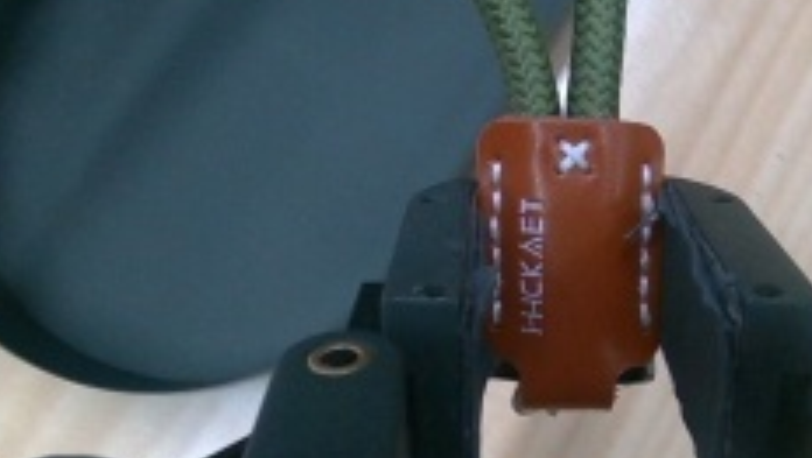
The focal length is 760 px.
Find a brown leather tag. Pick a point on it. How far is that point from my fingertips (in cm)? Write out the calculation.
Where the fingertips would meet: at (555, 222), depth ≈ 10.8 cm
Brown leather tag: at (565, 169), depth ≈ 9.8 cm
Ahead = object depth − fingertip depth = 9.8 − 10.8 = -1.0 cm
Right of the fingertips ≈ 0.1 cm
Down from the fingertips ≈ -0.6 cm
Distance = √(ahead² + right² + down²) = √((-1.0)² + 0.1² + (-0.6)²) = 1.2 cm
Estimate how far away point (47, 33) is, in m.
0.24
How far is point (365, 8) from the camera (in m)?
0.24
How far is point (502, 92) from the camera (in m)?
0.24
